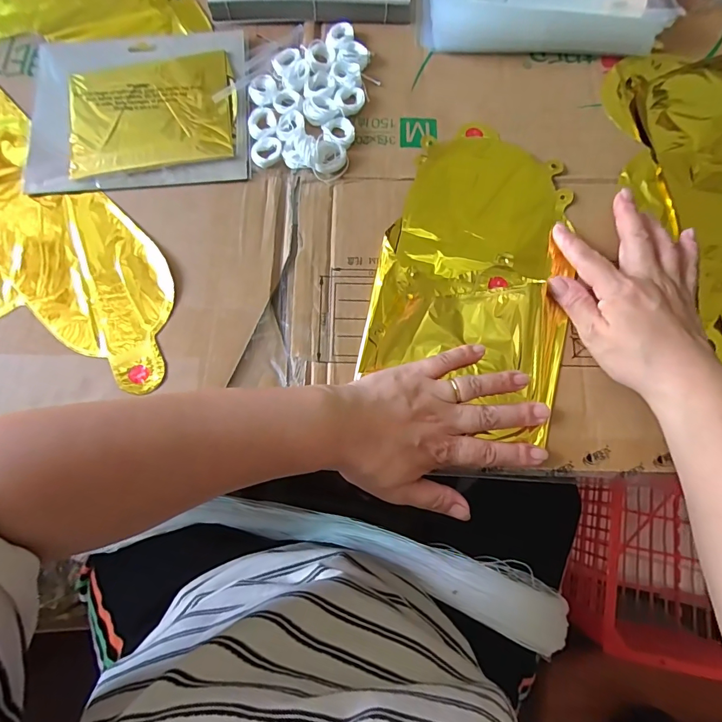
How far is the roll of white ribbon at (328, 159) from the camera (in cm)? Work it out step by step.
Edge pixels: (329, 140), (329, 181)
Actual span: about 3.5 cm
Span in pixels = 181 - 140 = 41 px
Focal length: about 420 px
Depth = focal length * actual span / span in pixels = 420 * 3.5 / 41 = 35.9 cm
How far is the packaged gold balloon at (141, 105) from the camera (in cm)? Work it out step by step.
Edge pixels: (31, 120), (246, 105)
Actual span: about 20.0 cm
Span in pixels = sqrt((246 - 31)^2 + (120 - 105)^2) = 216 px
Depth = focal length * actual span / span in pixels = 420 * 20.0 / 216 = 38.9 cm
